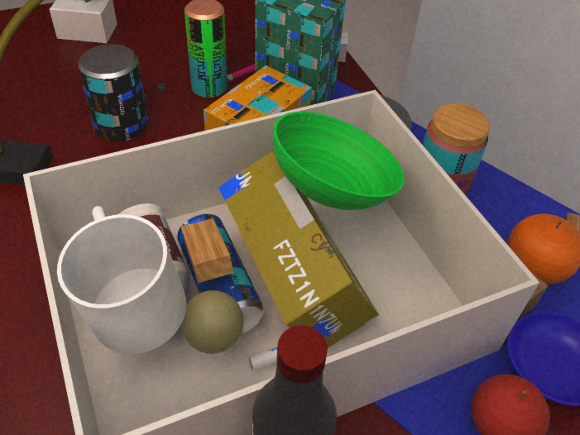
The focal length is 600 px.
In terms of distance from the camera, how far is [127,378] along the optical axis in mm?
584

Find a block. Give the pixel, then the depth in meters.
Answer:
(207, 250), 0.574 meters

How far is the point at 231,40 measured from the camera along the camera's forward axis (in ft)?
3.252

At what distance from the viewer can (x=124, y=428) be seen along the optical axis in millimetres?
551

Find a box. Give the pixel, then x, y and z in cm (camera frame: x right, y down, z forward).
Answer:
[300,35], at (1.4, -23.7, 78.5)

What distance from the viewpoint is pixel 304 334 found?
0.367 metres

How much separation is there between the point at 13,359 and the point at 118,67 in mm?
363

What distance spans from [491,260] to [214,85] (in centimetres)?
47.6

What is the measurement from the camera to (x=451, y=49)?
4.321 ft

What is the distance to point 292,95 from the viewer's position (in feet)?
2.561

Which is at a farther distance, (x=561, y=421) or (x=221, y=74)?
(x=221, y=74)

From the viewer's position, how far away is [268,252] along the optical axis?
585 millimetres

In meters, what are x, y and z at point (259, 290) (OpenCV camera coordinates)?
(-0.033, 0.080, 0.658)

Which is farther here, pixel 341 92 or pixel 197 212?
pixel 341 92

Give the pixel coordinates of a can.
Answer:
(114, 92)

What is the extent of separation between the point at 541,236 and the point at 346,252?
0.690 feet

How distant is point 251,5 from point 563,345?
760mm

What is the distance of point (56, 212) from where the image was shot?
0.643 m

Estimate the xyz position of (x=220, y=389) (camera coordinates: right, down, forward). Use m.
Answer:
(-0.067, 0.166, 0.580)

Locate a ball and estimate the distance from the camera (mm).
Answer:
[213,322], 523 mm

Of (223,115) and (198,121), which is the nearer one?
(223,115)
